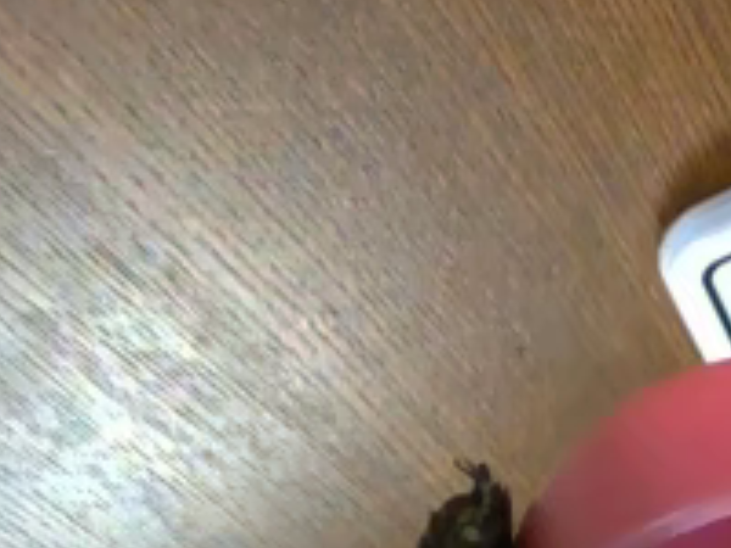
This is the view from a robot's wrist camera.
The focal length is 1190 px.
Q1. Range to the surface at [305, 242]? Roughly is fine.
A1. Its depth is about 0.24 metres.

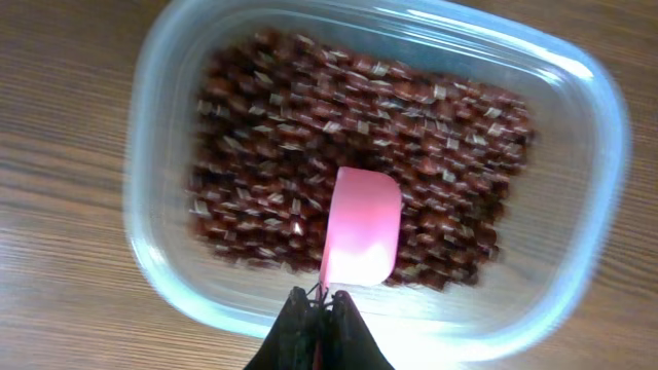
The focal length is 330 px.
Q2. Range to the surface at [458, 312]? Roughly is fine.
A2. Its depth is about 0.20 metres.

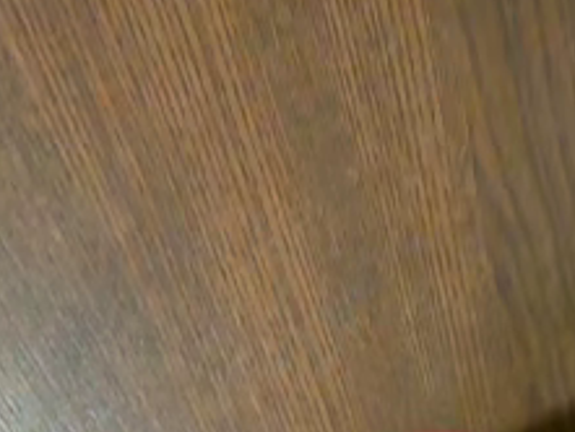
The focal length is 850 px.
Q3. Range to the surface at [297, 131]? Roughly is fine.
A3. Its depth is about 0.22 metres.

